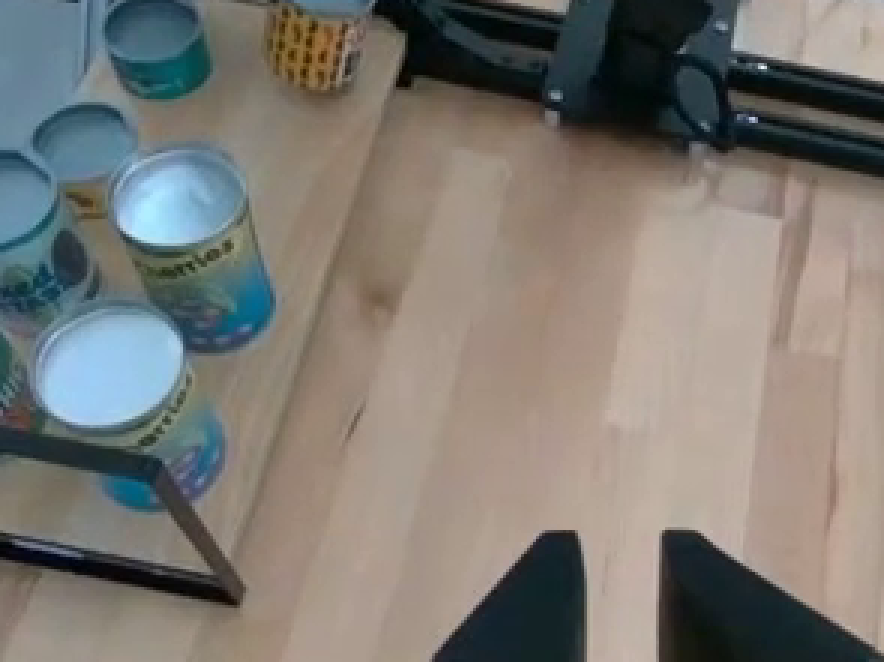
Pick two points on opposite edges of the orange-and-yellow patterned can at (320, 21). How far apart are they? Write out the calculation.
Real size ≈ 5.7 cm
Endpoints: (270, 8), (363, 32)
Apparent size = √((363 − 270)² + (32 − 8)²) = 96 px
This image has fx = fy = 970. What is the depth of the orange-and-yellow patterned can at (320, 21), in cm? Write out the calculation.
Depth = focal length × real size / apparent size = 970 × 5.7 / 96 = 57.6 cm
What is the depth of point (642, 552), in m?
0.558
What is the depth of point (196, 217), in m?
0.477
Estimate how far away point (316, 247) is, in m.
0.592
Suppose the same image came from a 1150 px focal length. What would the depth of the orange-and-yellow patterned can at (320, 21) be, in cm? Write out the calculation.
Depth = focal length × real size / apparent size = 1150 × 5.7 / 96 = 68.3 cm
